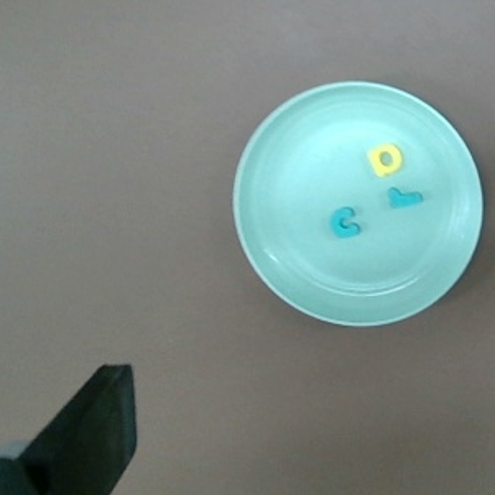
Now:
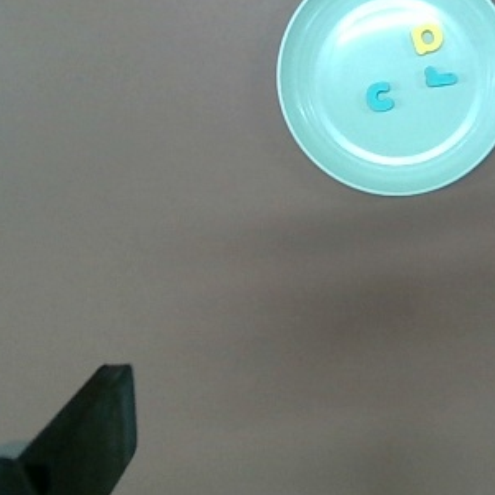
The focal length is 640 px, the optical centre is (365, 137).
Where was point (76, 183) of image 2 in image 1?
[48, 333]
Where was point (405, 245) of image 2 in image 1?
[387, 370]
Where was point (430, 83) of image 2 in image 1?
[394, 203]
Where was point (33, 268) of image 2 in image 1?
[14, 422]
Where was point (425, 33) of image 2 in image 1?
[383, 155]
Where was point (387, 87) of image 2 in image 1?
[350, 212]
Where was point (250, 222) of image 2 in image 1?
[227, 359]
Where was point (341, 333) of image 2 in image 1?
[331, 464]
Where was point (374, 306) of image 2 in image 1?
[362, 434]
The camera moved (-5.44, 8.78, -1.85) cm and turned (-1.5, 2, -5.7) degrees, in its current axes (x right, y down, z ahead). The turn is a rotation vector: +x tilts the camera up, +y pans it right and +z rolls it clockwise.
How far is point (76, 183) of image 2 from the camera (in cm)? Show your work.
Match in image 1: (48, 333)
Lens distortion: small
With the camera's turn undone = (48, 333) rotated by (1.5, -2, 5.7) degrees = (5, 284)
Parallax in y = 284 - 183 = 101 px
Pixels from centre = 284 - 137 = 147 px
Depth = (focal length · move down - pixels from centre · move ahead) / parallax = (640 · 8.78 - 147 · (-1.85)) / 101 = (5619.2 - (-271.95)) / 101 = 5891.15 / 101 = 58.3 cm
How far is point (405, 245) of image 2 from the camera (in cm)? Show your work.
Match in image 1: (387, 370)
Lens distortion: small
With the camera's turn undone = (387, 370) rotated by (1.5, -2, 5.7) degrees = (342, 351)
Parallax in y = 351 - 245 = 106 px
Pixels from centre = 351 - 137 = 214 px
Depth = (focal length · move down - pixels from centre · move ahead) / parallax = (640 · 8.78 - 214 · (-1.85)) / 106 = (5619.2 - (-395.9)) / 106 = 6015.1 / 106 = 56.7 cm
